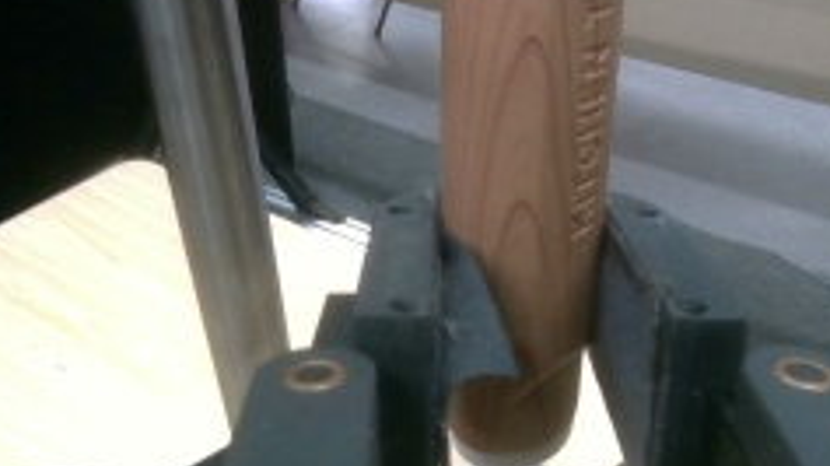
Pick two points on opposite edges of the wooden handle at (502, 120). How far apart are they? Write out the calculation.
Real size ≈ 1.9 cm
Edge pixels: (445, 117), (605, 126)
Apparent size = sqrt((605 - 445)^2 + (126 - 117)^2) = 160 px
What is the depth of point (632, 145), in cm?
197.4
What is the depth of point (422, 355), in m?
0.08
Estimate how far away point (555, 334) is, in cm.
9.7
